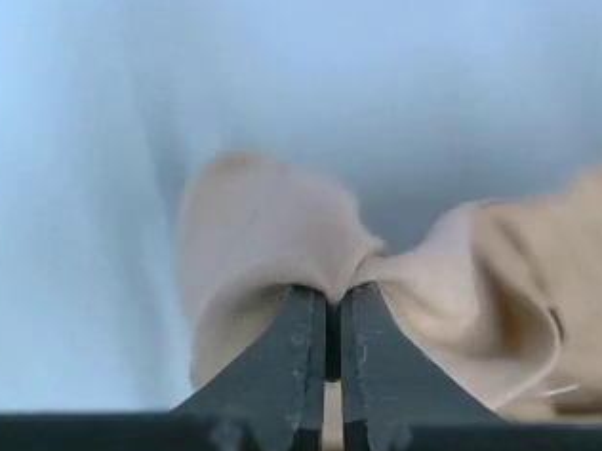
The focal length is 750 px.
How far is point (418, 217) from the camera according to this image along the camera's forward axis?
0.465m

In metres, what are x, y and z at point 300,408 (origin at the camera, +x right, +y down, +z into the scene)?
(0.000, 0.019, 0.081)

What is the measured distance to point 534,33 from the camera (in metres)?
0.489

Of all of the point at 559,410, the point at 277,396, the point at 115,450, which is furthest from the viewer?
the point at 559,410

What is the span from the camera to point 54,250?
0.442 metres

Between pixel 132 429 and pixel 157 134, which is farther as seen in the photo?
pixel 157 134

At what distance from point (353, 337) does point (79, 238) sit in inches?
14.45

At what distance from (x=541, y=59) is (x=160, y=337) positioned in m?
0.303

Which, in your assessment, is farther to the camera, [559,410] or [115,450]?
[559,410]

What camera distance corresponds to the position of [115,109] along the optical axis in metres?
0.456

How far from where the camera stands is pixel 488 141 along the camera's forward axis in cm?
47.6

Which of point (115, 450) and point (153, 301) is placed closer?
point (115, 450)

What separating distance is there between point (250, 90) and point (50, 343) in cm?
19.1

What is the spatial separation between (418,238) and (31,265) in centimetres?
23.0

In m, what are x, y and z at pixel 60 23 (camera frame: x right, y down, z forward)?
(-0.149, -0.126, 0.462)

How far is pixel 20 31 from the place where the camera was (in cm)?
45.9

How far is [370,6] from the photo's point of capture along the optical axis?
0.480m

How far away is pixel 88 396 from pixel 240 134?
17.7 centimetres

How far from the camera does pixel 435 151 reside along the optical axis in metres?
0.471

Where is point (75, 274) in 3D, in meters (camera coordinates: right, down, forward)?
(-0.131, 0.027, 0.441)

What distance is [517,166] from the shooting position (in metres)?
0.476

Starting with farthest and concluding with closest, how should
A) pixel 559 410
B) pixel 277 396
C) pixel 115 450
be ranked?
pixel 559 410 → pixel 277 396 → pixel 115 450

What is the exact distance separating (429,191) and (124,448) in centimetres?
44.3
